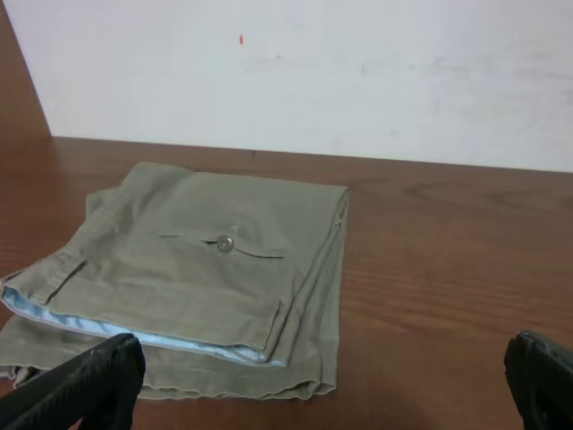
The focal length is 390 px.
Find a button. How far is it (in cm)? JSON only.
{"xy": [223, 240], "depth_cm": 37.0}
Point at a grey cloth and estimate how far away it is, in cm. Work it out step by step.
Location: (197, 264)
Endpoints: (26, 268), (337, 299)
Size in pixels = √((337 - 26)² + (299 - 268)²) = 313 px
Actual size ≈ 25.2 cm
Depth = focal length · actual size / size in pixels = 390 · 25.2 / 313 = 31.4 cm
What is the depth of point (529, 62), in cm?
51.0
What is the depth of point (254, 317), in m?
0.293
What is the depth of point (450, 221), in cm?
46.0
